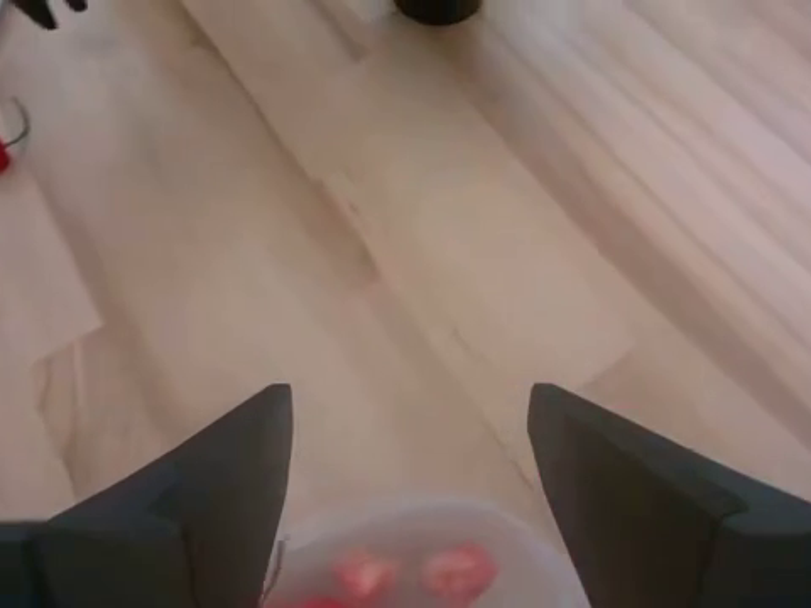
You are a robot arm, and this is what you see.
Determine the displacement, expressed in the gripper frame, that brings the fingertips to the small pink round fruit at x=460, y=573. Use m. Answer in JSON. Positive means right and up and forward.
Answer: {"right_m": 0.031, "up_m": -0.138, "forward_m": 0.088}
